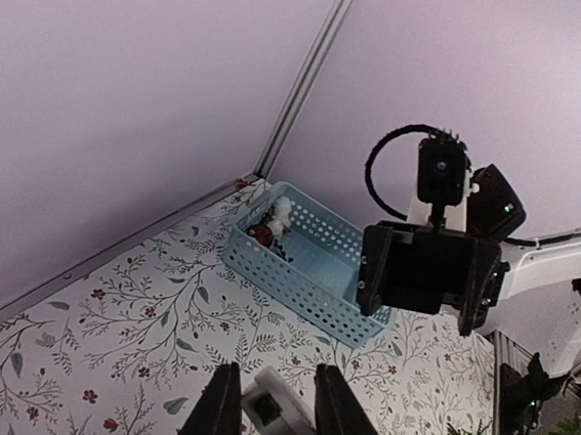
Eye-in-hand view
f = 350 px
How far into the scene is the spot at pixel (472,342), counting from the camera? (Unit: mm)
688

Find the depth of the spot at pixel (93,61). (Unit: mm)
282

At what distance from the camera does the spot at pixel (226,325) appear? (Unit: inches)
19

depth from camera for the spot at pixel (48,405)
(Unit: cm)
28

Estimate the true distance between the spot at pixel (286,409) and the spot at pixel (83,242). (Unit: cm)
46

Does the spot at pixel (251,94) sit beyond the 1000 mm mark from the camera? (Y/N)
N

